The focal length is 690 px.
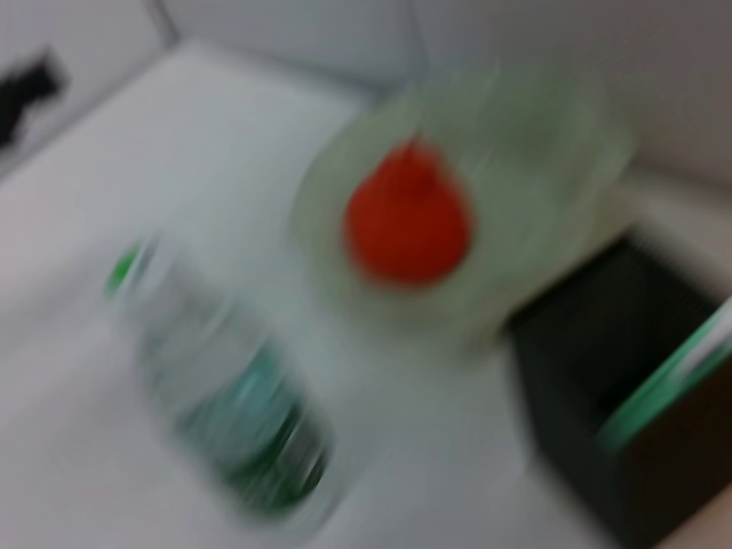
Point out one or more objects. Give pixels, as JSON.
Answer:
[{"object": "bottle", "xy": [230, 424]}, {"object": "pale-green fruit plate", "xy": [572, 137]}, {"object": "orange", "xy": [406, 223]}, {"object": "green-and-white stick", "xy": [675, 379]}, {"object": "black mesh pen holder", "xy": [618, 400]}]

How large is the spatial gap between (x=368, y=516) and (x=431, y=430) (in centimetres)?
6.0

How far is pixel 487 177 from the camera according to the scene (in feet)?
1.740

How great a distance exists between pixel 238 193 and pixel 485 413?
0.337 metres

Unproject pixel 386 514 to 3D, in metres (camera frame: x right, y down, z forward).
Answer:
(0.007, 0.129, 0.378)

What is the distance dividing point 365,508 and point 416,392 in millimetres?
77

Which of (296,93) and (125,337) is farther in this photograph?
(296,93)

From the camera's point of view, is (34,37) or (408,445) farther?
(34,37)

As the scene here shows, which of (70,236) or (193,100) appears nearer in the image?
(70,236)

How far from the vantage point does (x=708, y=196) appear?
463mm

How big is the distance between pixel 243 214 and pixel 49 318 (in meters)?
0.183

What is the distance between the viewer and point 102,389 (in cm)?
51.0

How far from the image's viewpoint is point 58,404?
0.512m

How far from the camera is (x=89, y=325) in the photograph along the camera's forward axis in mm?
566

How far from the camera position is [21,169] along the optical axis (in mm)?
797

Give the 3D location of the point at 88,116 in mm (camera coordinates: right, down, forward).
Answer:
(-340, -191, 834)

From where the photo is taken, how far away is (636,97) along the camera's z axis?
457 mm

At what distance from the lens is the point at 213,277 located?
0.562 metres
